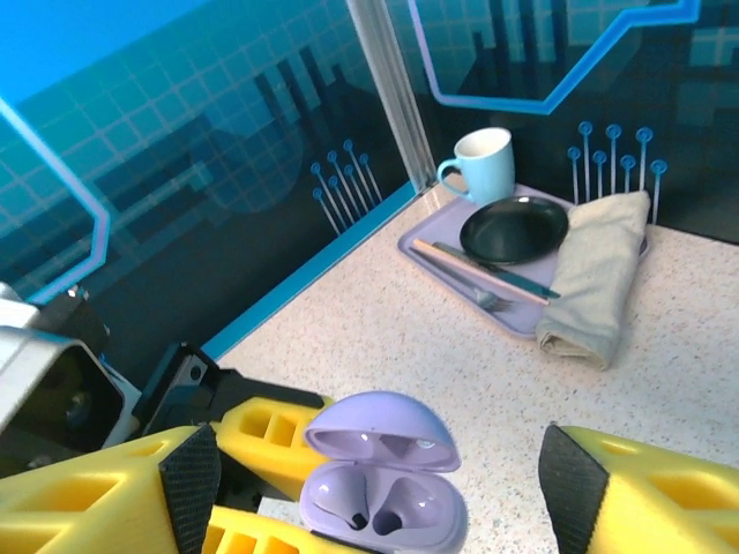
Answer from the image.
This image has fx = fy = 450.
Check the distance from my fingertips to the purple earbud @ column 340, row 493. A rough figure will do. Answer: ~4 centimeters
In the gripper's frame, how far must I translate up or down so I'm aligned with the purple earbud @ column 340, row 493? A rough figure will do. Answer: down by 4 centimeters
